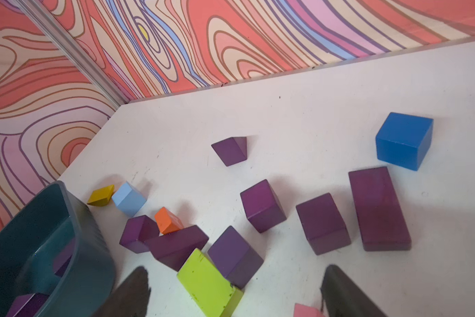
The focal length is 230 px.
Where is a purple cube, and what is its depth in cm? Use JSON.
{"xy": [325, 228], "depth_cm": 17.0}
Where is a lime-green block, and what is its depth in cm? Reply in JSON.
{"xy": [217, 297], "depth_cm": 19.2}
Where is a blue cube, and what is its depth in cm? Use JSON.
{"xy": [405, 133], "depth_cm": 18.4}
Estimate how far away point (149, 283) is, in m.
0.252
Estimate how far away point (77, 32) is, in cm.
59.6
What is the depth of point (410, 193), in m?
0.184
